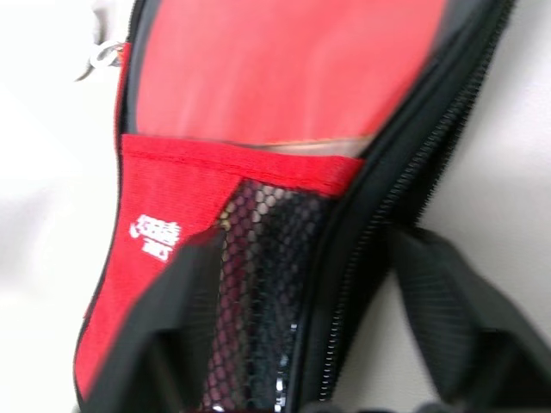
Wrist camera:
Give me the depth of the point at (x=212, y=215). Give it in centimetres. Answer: Maybe 12.0 cm.
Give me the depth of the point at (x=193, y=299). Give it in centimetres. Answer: Maybe 7.1 cm.
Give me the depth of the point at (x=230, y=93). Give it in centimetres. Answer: Maybe 13.5 cm.
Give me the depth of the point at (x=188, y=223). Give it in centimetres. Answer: Maybe 12.9 cm.
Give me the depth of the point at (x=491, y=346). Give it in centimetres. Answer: Maybe 6.4 cm.
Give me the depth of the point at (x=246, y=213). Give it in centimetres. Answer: Maybe 11.3 cm.
